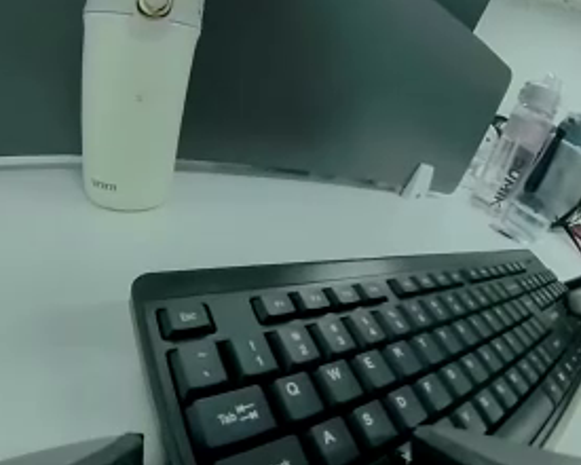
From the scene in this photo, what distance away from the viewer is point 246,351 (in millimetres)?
107

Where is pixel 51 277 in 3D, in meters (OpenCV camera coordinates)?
(-0.136, 0.023, 0.151)

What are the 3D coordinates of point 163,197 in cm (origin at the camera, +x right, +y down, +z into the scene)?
(-10.2, -3.0, 24.5)

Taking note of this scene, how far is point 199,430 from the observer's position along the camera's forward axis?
7.8cm

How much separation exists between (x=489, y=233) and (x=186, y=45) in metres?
0.517

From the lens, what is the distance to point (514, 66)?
3171 millimetres

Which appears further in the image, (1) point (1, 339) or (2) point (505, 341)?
(2) point (505, 341)

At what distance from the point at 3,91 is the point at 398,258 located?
311 mm

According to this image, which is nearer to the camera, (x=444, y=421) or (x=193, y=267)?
(x=444, y=421)

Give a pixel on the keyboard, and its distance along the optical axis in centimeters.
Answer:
[375,375], 9.9 centimeters

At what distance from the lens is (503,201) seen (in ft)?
1.861

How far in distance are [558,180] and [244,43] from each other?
1.887 feet

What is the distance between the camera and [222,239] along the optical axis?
0.236 metres

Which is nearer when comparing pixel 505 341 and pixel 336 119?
pixel 505 341

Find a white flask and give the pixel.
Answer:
[144, 77]

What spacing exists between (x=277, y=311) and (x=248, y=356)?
0.029 metres

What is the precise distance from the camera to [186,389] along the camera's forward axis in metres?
0.087

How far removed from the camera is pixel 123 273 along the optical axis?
173mm

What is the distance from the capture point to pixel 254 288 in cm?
13.2
